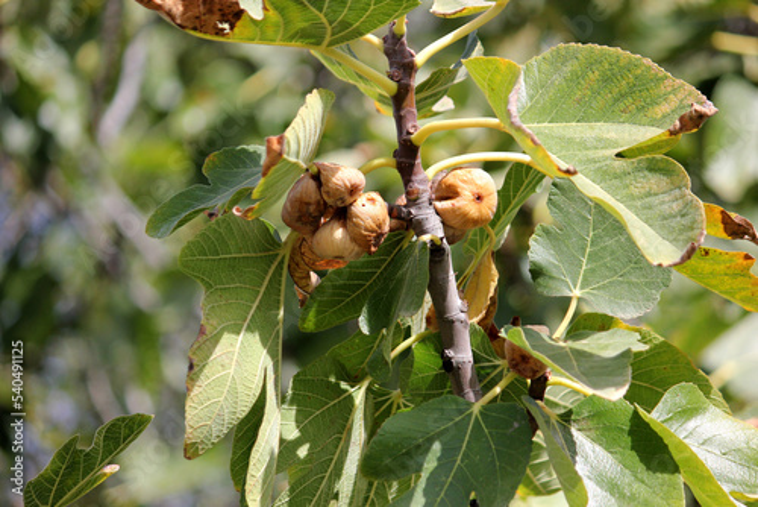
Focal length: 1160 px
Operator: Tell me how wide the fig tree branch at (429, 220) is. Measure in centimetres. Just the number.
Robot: 1.4
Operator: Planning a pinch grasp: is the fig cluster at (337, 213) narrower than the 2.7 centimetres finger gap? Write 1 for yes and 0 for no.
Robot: 0
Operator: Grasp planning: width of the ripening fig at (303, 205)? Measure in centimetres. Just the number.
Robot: 2.0
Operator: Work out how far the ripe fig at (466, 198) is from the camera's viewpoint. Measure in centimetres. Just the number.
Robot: 55.5
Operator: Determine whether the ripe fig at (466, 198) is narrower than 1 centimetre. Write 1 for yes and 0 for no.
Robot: 0
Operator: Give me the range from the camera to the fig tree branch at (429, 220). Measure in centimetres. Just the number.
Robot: 55.8
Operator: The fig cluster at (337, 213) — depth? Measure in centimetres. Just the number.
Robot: 55.7
